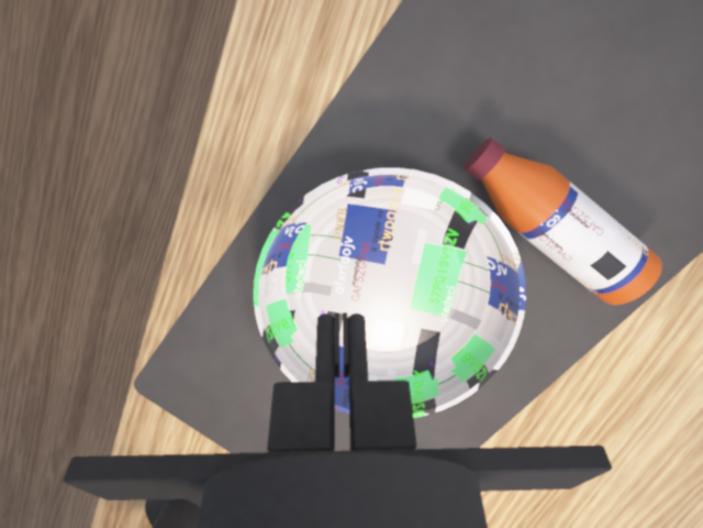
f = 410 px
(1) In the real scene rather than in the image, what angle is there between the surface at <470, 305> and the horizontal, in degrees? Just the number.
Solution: 34
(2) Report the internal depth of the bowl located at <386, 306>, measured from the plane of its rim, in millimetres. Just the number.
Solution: 51
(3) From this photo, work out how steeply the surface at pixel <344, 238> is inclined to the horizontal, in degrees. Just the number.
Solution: 0
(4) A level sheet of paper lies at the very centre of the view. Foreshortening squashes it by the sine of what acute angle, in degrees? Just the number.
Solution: 72
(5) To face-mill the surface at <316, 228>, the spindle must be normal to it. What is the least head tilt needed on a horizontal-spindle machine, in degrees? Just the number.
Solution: 54
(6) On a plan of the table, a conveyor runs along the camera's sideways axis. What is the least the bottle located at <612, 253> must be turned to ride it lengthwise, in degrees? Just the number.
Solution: 37
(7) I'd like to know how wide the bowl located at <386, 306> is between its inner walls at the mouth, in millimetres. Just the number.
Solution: 203
